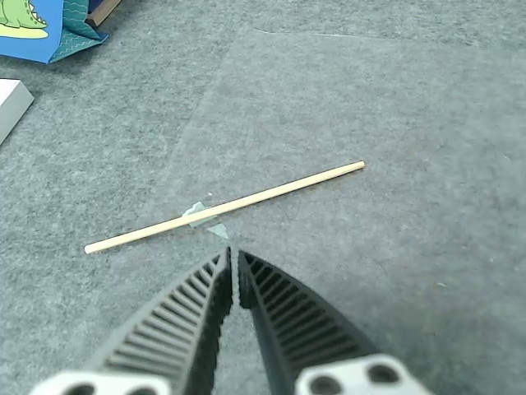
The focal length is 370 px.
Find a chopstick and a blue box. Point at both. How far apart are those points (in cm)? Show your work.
Chopstick: at (226, 206), depth ~ 24.8 cm
Blue box: at (49, 28), depth ~ 32.8 cm
Difference in the image plane ~ 22.5 cm
Depth difference = 32.8 - 24.8 = 8.0 cm
Total distance = sqrt(difference in the image plane**2 + depth difference**2) = sqrt(22.5**2 + 8.0**2) = 23.9 cm
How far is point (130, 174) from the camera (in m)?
0.274
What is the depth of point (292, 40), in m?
0.342
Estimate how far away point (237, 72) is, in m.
0.326
